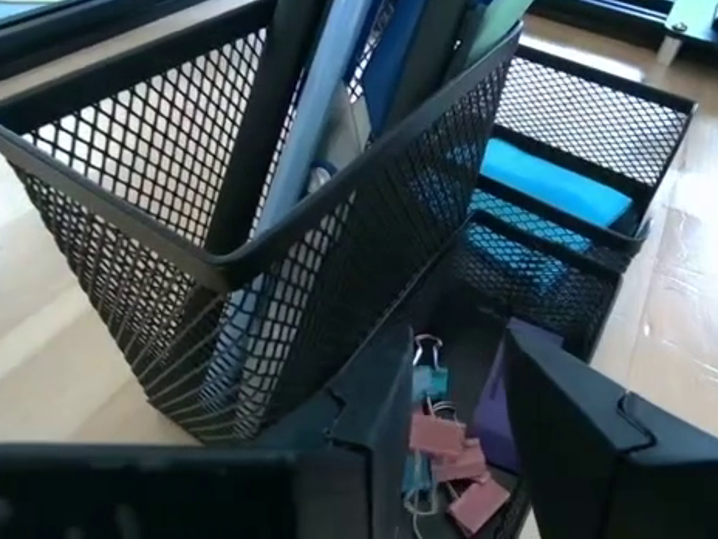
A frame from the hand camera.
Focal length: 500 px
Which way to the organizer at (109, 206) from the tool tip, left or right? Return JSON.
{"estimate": "left"}
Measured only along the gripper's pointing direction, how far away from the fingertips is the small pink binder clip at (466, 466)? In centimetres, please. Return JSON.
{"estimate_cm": 1.8}
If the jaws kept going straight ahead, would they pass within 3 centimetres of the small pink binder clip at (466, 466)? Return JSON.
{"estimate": false}
